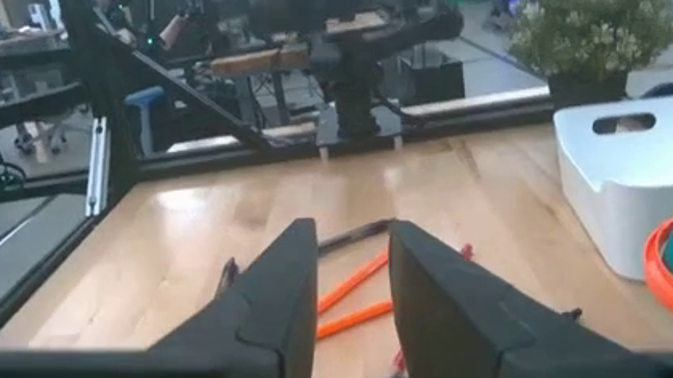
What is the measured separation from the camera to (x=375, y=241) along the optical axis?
19.85 inches

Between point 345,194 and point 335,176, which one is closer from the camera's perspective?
point 345,194

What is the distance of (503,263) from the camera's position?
43.5 cm

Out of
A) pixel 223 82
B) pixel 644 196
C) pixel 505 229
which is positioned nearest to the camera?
pixel 644 196

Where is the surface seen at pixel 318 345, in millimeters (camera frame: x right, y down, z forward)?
(-14, 111, 376)

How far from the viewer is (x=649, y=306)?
1.186 feet

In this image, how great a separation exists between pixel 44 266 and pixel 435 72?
2.158m

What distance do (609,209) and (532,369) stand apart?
0.370 m

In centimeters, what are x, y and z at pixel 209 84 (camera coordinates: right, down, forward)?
(-52.5, -43.4, 210.4)

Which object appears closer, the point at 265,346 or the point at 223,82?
the point at 265,346

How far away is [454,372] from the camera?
0.258ft

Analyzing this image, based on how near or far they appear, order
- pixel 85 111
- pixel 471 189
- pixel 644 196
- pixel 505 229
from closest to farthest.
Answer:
1. pixel 644 196
2. pixel 505 229
3. pixel 471 189
4. pixel 85 111

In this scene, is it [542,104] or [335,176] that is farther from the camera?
[542,104]

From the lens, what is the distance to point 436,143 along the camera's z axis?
725 mm

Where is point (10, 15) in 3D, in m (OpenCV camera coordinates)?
(-2.545, -1.357, 3.847)

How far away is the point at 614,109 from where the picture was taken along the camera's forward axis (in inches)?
20.22

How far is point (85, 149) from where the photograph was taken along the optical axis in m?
0.783

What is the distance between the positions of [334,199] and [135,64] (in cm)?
35.7

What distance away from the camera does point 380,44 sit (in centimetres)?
70.4

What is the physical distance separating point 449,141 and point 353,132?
13.4cm

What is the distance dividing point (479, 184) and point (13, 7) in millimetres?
4452

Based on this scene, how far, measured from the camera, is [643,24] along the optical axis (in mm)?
545

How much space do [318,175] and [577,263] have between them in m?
0.349
